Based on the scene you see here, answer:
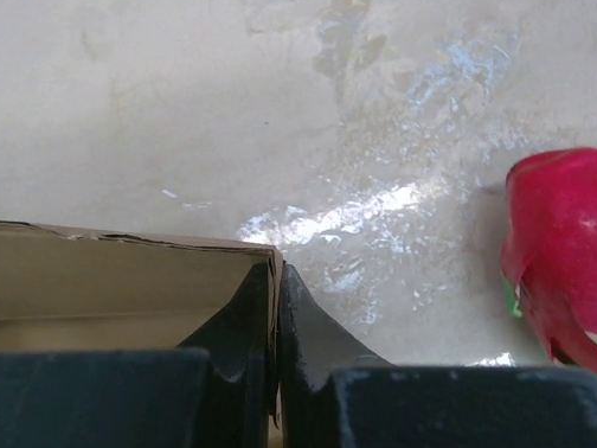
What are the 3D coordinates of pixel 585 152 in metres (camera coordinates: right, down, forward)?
(0.130, -0.033, 0.215)

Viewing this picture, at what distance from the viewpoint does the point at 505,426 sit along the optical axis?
31 millimetres

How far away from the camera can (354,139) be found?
0.286 m

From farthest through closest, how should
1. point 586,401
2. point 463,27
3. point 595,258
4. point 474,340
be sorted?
point 463,27
point 474,340
point 595,258
point 586,401

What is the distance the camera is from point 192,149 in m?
0.289

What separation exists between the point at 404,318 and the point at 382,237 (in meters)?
0.048

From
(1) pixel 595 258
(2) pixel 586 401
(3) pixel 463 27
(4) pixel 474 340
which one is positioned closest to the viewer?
(2) pixel 586 401

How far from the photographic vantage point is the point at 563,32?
11.39 inches

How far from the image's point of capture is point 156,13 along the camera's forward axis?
0.300 m

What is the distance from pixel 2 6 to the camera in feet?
1.000

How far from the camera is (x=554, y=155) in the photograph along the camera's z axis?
0.222m

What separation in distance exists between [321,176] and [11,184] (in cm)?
20.0

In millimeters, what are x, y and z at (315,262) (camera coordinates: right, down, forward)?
(10, 23, 279)

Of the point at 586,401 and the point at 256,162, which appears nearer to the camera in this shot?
the point at 586,401

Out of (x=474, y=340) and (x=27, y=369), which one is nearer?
(x=27, y=369)

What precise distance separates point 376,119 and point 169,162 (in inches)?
5.15

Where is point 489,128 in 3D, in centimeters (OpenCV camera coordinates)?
(11.5, -5.8, 28.4)

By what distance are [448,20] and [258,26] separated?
119 millimetres

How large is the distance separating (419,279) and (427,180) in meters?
0.059

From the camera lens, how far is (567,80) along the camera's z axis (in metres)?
0.286

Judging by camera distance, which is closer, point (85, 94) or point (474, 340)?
point (474, 340)

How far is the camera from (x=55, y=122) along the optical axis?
0.295 meters

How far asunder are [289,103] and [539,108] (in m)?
0.151
